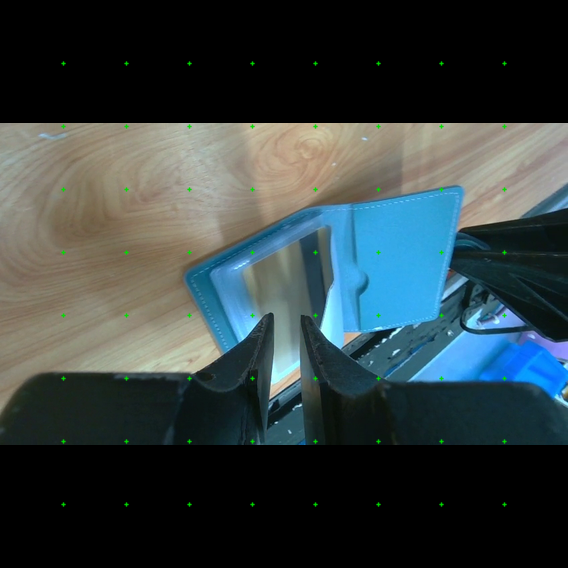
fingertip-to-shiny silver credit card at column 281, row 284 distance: 2 centimetres
